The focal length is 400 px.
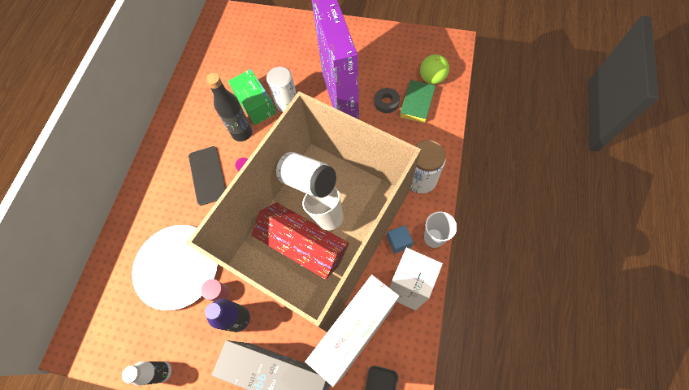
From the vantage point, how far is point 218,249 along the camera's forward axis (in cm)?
87.8

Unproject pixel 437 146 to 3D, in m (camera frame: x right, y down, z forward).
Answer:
(0.211, -0.110, 0.903)

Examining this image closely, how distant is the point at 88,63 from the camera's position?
88.3 centimetres

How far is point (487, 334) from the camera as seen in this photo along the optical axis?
1.73 m

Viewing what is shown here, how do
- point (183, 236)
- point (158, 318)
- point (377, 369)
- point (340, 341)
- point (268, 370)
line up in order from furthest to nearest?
point (183, 236) > point (158, 318) > point (377, 369) > point (268, 370) > point (340, 341)

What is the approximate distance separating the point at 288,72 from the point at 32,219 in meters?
0.65

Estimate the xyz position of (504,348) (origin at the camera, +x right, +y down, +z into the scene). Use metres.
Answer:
(0.688, 0.657, 1.706)

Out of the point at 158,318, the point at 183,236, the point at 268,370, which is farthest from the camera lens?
the point at 183,236

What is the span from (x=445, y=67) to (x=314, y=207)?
1.746 ft

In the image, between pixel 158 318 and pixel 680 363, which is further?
pixel 680 363

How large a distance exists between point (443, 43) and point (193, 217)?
869mm

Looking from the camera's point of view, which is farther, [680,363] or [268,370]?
[680,363]

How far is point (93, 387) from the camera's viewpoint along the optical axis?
5.644 feet

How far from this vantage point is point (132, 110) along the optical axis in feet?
3.45

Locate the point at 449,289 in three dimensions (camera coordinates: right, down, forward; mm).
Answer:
(478, 430, 1808)

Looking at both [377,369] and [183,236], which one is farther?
[183,236]

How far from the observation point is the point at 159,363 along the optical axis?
33.33 inches

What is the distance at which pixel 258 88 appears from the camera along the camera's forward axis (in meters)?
1.07

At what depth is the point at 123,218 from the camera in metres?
1.02

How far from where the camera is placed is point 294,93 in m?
1.07

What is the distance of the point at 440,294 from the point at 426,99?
0.52m

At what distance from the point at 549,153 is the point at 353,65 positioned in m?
1.57

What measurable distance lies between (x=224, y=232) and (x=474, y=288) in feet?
4.30
